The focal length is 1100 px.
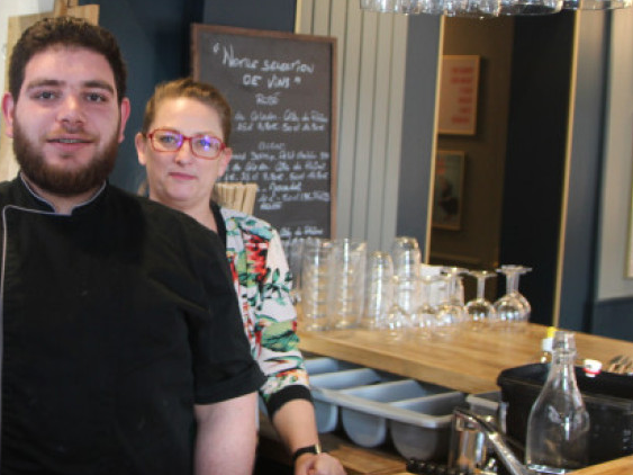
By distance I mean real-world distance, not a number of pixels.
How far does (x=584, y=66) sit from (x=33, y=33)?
180 inches

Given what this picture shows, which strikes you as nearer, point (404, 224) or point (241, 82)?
point (241, 82)

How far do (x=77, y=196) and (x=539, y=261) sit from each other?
178 inches

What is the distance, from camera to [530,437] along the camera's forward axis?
7.12 feet

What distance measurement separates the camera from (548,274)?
6.00m

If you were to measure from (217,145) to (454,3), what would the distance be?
0.68m

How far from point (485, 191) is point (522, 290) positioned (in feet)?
2.20

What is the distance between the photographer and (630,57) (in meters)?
6.20

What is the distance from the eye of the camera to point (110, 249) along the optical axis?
1793mm

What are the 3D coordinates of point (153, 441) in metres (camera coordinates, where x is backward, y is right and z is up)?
(-1.78, -0.26, -0.33)

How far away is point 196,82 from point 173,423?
3.21 feet

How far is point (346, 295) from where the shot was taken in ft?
11.2

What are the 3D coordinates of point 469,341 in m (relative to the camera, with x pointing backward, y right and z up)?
(-3.39, 0.44, -0.30)

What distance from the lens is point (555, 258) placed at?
596cm

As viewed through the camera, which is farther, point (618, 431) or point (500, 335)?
point (500, 335)

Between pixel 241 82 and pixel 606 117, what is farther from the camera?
pixel 606 117

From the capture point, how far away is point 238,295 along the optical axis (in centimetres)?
245

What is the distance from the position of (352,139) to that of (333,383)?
6.84 ft

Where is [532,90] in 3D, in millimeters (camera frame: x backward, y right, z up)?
(-6032, 1140, 790)

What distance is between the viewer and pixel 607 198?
6205 mm

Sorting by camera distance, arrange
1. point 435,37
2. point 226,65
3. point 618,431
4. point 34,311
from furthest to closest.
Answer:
point 435,37
point 226,65
point 618,431
point 34,311

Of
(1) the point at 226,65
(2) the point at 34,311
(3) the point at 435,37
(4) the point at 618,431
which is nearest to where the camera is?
(2) the point at 34,311

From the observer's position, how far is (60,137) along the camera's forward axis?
1749 millimetres
